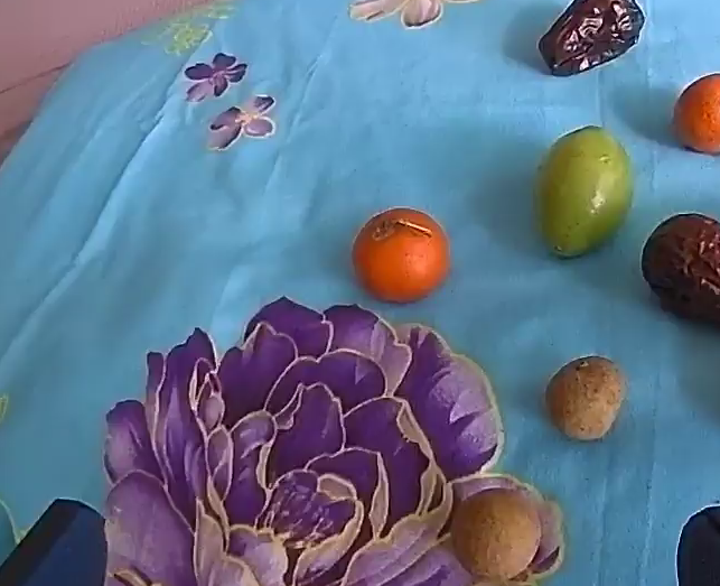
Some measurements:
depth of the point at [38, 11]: 66.9 cm.
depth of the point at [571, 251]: 24.0 cm.
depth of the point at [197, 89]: 39.9 cm.
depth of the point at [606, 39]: 29.5 cm.
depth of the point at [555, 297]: 23.7 cm.
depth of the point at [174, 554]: 22.1 cm.
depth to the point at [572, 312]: 23.1 cm.
